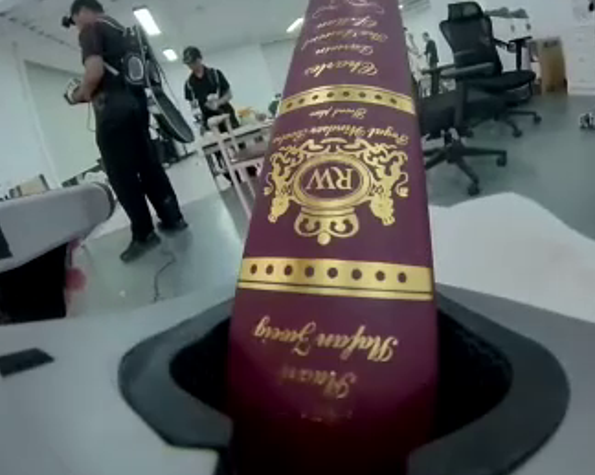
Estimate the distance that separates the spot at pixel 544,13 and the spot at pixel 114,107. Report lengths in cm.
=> 433
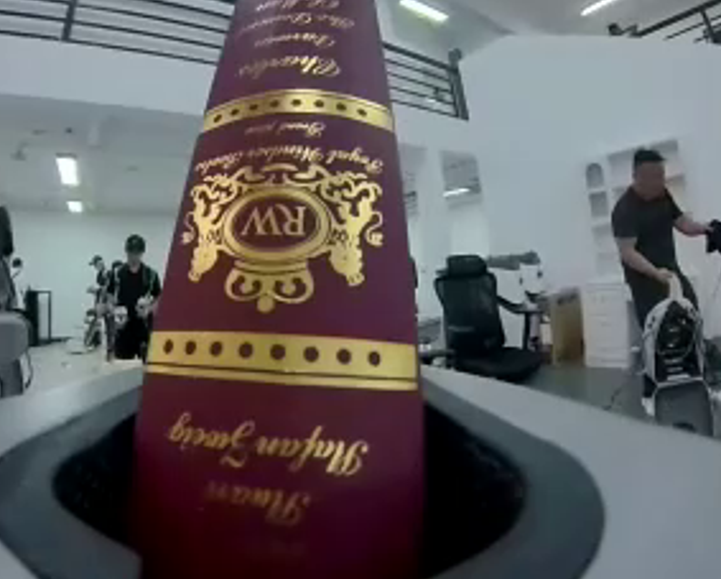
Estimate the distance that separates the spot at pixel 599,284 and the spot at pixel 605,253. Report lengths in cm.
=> 41
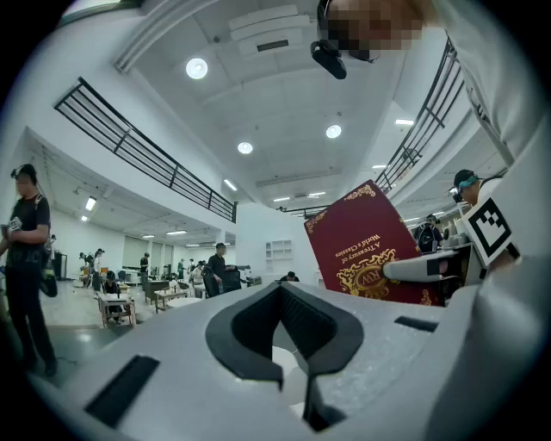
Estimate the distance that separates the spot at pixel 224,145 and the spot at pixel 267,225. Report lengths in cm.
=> 380
